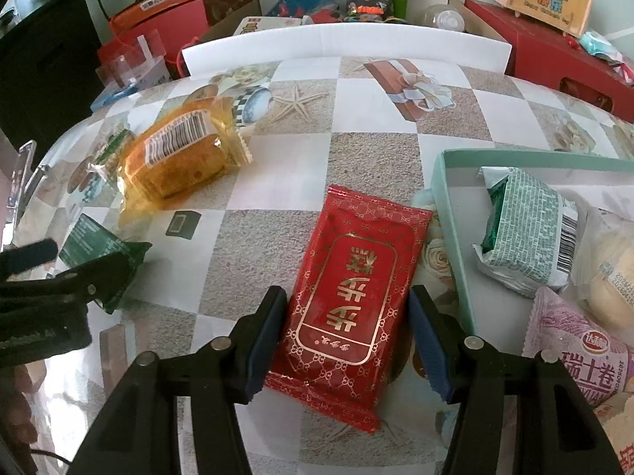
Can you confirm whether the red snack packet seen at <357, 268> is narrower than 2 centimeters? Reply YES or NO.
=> NO
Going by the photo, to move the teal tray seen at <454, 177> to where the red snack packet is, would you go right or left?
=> Left
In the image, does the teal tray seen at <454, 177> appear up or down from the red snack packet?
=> Up
